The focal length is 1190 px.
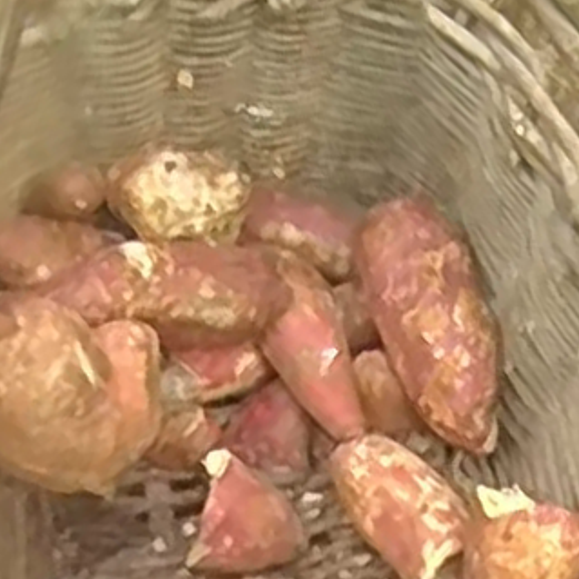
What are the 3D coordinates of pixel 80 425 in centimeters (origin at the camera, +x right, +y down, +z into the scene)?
(-10.5, 6.8, 60.6)

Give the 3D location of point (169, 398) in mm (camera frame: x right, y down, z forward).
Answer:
(-72, 65, 721)

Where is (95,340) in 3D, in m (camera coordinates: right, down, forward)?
(-0.100, 0.026, 0.621)

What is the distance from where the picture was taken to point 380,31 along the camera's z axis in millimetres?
641

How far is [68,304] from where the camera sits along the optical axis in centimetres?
64.6

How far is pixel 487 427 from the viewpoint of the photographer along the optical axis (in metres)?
0.667

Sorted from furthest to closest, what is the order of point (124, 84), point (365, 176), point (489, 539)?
point (365, 176) → point (124, 84) → point (489, 539)

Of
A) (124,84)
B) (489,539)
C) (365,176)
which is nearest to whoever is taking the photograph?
(489,539)

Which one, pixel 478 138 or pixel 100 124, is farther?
pixel 100 124

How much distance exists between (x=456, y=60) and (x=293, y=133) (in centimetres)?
16.7

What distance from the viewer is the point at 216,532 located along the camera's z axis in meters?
0.645

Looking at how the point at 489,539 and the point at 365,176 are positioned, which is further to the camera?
the point at 365,176

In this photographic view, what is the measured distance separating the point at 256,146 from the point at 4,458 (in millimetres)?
263

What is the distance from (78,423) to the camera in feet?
1.983

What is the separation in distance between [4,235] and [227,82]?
15.5cm

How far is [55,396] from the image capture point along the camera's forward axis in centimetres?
59.8

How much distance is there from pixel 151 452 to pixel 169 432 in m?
0.017

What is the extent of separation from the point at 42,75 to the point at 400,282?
0.226m

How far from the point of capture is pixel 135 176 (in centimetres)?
67.8

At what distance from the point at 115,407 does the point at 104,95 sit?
181 mm

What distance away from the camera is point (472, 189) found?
0.675m

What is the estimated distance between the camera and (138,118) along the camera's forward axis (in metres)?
0.704
